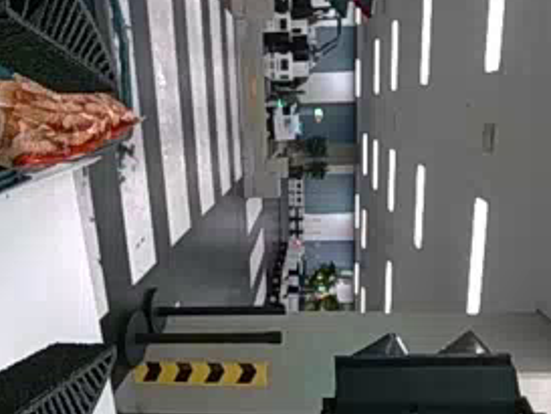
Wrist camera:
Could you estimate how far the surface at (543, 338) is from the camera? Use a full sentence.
The z-distance from the camera to the surface at (543, 338) is 272.6 cm.
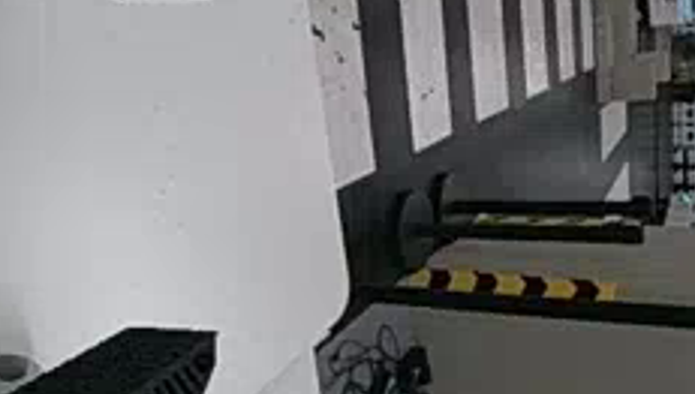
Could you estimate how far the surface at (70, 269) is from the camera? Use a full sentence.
The z-distance from the camera to the surface at (70, 269) is 45.7 cm.
